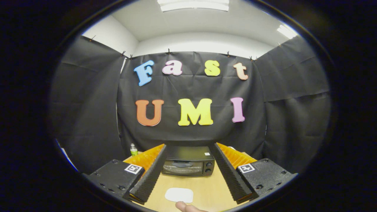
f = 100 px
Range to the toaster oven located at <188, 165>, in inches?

18.3 in or so.

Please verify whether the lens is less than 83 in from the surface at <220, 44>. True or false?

true

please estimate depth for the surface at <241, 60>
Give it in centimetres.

The depth is 112.6 cm.

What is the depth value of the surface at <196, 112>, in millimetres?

976 mm from the camera.

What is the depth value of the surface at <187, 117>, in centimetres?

Estimated at 96.1 cm.

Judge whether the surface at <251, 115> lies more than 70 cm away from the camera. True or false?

true

